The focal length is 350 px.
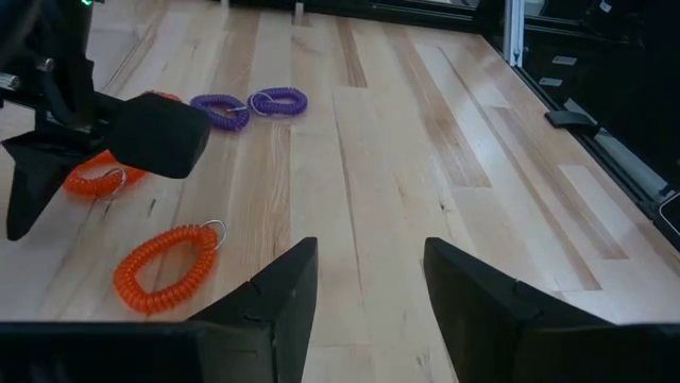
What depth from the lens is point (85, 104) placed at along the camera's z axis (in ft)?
0.584

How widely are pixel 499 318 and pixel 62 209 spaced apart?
0.897 feet

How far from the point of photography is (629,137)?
0.593m

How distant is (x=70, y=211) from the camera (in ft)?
0.750

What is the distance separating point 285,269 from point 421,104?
35.4cm

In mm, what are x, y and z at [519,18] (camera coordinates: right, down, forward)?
(272, -271, 526)

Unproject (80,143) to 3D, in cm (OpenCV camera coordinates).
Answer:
(-14.0, -2.8, 18.2)

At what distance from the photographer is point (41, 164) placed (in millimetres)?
178

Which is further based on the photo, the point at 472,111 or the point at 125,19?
the point at 125,19

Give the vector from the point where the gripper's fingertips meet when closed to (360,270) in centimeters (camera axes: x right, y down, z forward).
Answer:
(0.2, 3.2, 12.2)

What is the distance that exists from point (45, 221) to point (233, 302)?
0.232m

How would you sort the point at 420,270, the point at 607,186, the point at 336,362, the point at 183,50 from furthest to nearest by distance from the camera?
the point at 183,50 → the point at 607,186 → the point at 420,270 → the point at 336,362

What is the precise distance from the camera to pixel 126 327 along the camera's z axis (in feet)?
0.115

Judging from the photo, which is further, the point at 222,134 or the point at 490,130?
the point at 490,130

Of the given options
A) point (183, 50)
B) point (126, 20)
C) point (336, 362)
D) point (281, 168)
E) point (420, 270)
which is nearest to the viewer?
point (336, 362)

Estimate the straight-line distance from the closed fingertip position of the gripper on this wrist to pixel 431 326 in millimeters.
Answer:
128

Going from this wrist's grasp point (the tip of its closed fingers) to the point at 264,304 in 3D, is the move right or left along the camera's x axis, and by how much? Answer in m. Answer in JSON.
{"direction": "left", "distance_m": 0.025}

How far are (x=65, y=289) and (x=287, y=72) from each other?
0.300 metres

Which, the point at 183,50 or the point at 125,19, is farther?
the point at 125,19

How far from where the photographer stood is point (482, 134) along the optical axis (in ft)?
1.225

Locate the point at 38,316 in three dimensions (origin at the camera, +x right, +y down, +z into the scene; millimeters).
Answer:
(-162, 65, 182)

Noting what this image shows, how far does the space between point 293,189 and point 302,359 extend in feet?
0.642

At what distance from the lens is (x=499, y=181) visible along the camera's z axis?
321 mm

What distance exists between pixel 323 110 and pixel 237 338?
0.332m

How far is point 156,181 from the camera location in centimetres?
25.7

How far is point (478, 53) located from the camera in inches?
21.14

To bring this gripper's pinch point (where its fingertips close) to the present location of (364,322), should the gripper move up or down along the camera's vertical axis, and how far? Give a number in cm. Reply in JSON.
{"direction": "down", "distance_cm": 5.8}
